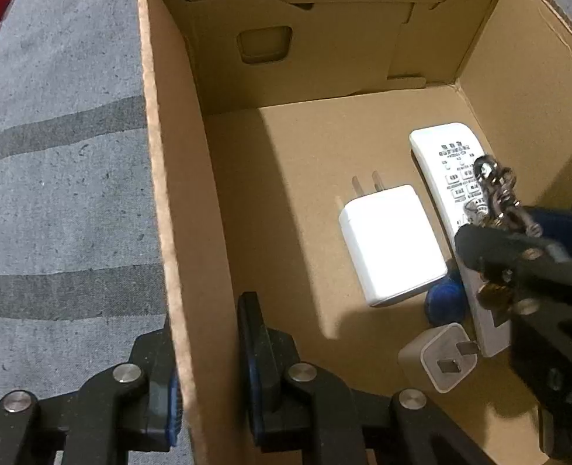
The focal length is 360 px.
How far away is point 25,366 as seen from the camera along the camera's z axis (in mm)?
153

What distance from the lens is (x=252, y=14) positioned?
0.502 ft

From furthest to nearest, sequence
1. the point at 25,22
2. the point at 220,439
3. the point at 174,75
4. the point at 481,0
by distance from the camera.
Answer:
the point at 25,22, the point at 481,0, the point at 174,75, the point at 220,439

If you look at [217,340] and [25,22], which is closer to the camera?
[217,340]

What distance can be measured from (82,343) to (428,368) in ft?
0.564

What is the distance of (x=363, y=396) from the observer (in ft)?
0.267

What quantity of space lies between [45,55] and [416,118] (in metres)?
0.306

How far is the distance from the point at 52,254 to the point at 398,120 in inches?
9.30

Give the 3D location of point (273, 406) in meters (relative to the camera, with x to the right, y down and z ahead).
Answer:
(-0.001, 0.039, 0.074)

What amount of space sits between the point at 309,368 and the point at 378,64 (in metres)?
0.197

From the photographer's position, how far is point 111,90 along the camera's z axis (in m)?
0.219

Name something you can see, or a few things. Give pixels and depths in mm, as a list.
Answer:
- grey plaid bedspread (54,170): 196 mm
- open cardboard box (159,135): 81 mm
- metal keychain (495,181): 128 mm
- small white plug (439,363): 147 mm
- white remote (445,158): 192 mm
- large white charger (390,246): 170 mm

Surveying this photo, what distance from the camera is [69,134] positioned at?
0.205 metres

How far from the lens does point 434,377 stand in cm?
14.5

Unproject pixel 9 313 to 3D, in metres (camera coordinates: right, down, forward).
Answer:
(-0.159, 0.052, 0.162)

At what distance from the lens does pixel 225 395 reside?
0.256 ft

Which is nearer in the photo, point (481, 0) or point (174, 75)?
point (174, 75)

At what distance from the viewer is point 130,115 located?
0.693 feet
